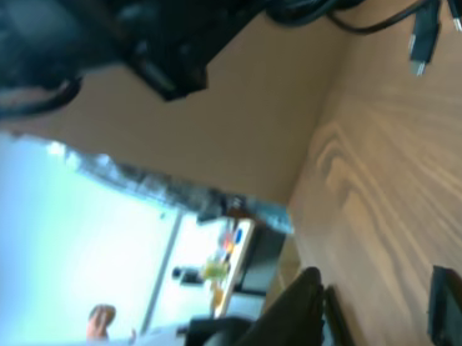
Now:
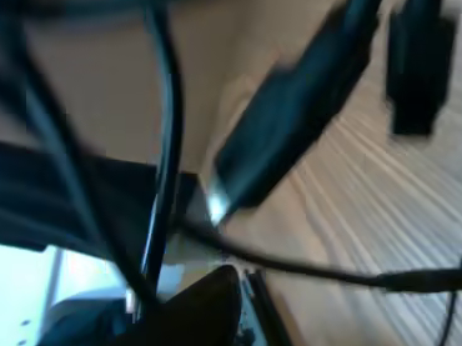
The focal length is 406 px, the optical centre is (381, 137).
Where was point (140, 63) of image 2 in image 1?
[250, 108]
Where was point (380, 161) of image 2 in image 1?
[442, 180]
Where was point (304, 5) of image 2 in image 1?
[387, 59]
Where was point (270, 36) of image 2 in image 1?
[357, 86]
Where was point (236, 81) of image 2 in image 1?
[325, 126]
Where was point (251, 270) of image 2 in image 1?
[325, 285]
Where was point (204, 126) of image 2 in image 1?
[294, 165]
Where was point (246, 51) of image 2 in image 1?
[336, 100]
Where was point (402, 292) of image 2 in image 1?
hidden
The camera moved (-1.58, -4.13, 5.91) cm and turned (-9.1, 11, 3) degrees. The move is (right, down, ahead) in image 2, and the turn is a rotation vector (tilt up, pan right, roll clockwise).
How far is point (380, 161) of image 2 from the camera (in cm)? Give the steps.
Match in image 1: (442, 180)
Lens distortion: small
With the camera's turn undone = (442, 180) rotated by (9.1, -11, -3) degrees = (364, 114)
Shift in y = 114 - 161 = -47 px
Pixels from centre = 114 - 137 = -23 px
Depth = (focal length × move down - pixels from centre × move ahead) / shift = (406 × (-4.13) - (-23) × 5.91) / (-47) = (-1676.78 - (-135.93)) / (-47) = -1540.85 / (-47) = 32.8 cm
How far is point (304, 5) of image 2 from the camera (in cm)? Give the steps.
Match in image 1: (387, 59)
Lens distortion: small
With the camera's turn undone = (387, 59) rotated by (9.1, -11, -3) degrees = (300, -11)
Shift in y = -11 - 5 = -16 px
Pixels from centre = -11 - 137 = -148 px
Depth = (focal length × move down - pixels from centre × move ahead) / shift = (406 × (-4.13) - (-148) × 5.91) / (-16) = (-1676.78 - (-874.68)) / (-16) = -802.1 / (-16) = 50.1 cm
